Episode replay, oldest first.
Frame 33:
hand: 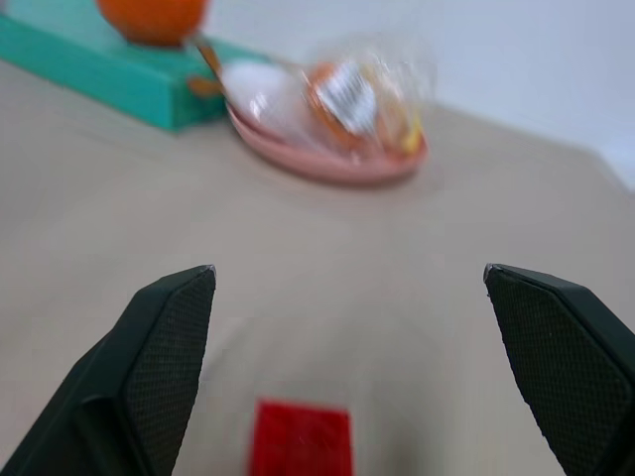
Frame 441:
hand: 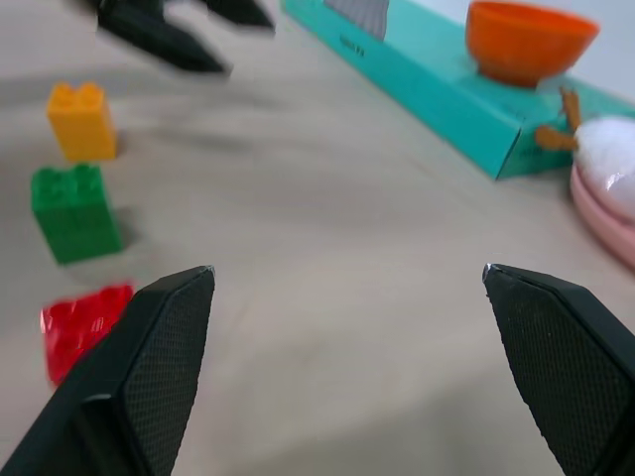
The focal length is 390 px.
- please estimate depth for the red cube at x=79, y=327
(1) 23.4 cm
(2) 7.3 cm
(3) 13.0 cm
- 3
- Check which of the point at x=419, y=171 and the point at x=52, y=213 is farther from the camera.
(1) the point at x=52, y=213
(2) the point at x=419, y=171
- 2
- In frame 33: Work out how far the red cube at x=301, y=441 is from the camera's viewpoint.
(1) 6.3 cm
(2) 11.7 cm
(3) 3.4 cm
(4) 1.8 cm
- 2
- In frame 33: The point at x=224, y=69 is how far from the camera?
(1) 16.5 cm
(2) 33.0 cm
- 2
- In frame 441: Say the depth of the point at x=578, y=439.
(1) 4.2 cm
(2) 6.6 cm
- 2
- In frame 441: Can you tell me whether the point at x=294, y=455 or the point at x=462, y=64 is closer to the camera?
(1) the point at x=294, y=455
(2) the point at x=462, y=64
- 1
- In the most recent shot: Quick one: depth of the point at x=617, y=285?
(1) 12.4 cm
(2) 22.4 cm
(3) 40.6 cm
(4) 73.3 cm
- 2
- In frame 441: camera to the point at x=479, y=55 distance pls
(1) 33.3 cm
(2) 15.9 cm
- 1
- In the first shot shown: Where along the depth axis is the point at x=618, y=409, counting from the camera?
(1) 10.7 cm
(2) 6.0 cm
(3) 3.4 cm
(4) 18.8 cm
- 2
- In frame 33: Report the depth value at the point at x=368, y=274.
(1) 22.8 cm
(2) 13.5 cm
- 1
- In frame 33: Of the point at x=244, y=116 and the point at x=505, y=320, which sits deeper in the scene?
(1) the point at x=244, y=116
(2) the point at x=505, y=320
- 1
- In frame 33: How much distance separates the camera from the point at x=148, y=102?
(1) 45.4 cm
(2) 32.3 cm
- 2
